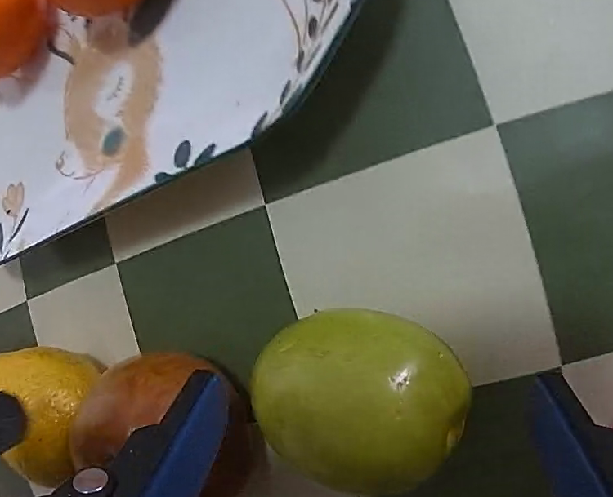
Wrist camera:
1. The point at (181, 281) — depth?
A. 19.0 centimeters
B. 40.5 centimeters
A
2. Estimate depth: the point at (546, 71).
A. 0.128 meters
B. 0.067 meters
A
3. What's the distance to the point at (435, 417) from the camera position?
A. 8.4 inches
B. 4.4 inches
B
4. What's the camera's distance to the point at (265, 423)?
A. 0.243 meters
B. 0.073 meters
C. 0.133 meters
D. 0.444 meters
C
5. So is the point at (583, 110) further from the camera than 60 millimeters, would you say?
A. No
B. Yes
B
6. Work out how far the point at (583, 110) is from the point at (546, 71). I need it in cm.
1.6 centimeters
